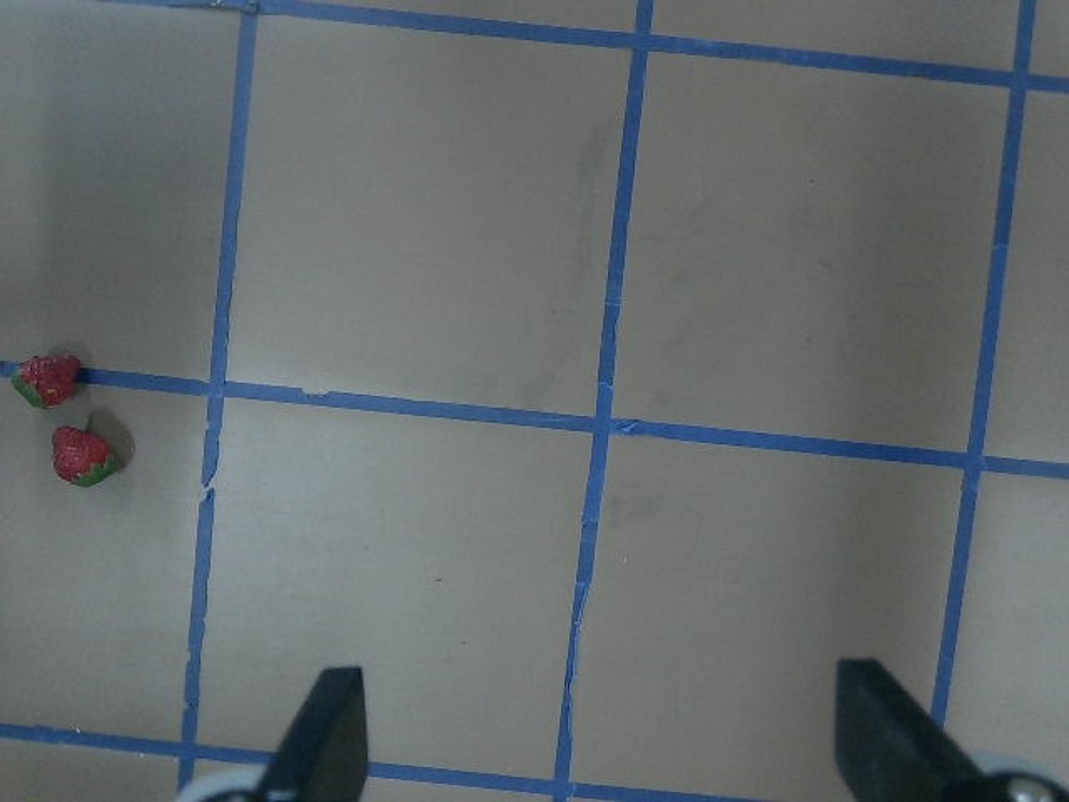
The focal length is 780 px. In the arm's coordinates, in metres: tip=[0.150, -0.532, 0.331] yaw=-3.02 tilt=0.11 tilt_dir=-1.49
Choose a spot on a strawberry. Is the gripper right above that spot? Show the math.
Strawberry: at (42, 380)
Spot straight below the gripper: (560, 499)
Error right in the picture ≈ -0.307 m
Error up in the picture ≈ 0.081 m
Picture right, in the arm's axes = (cos(yaw), sin(yaw)) = (cos(-3.02), sin(-3.02)) = (-0.993, -0.121)
Picture up, in the arm's axes = (-sin(yaw), cos(yaw)) = (0.121, -0.993)
Move = error right × picture right + error up × picture up = -0.307 × (-0.993, -0.121) + 0.081 × (0.121, -0.993) = (0.315, -0.043) m
Goal = tip + move = (0.150, -0.532) + (0.315, -0.043) = (0.465, -0.575) m
Length of the move = √(0.315² + (-0.043)²) = 0.318 m
Lined up (within 0.02 m)? 0.318 ≥ 0.02, so no
